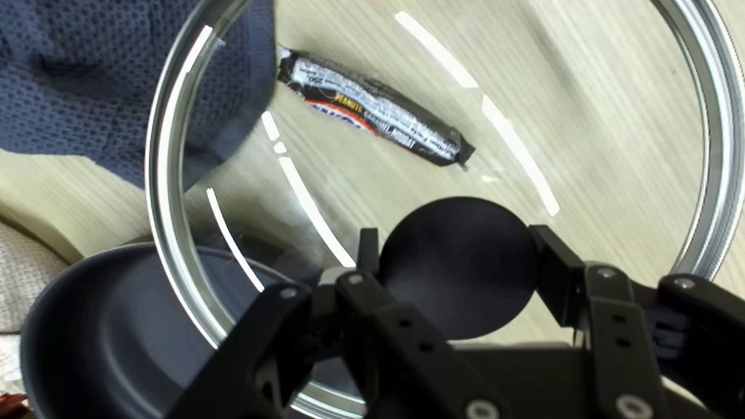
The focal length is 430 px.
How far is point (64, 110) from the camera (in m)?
0.244
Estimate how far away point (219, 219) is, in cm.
33.4
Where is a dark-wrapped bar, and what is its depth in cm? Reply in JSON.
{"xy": [378, 110], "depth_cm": 26.7}
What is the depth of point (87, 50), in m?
0.246
